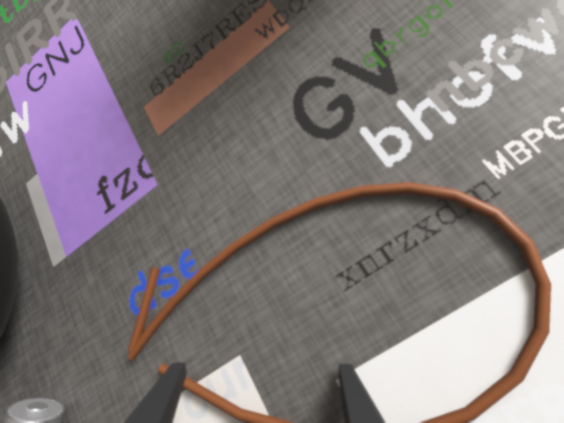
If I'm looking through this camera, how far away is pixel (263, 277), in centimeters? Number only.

13.8

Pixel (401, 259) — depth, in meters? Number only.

0.122

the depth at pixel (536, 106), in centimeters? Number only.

11.6

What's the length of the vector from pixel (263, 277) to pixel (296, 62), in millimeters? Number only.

89

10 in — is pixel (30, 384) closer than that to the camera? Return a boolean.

true

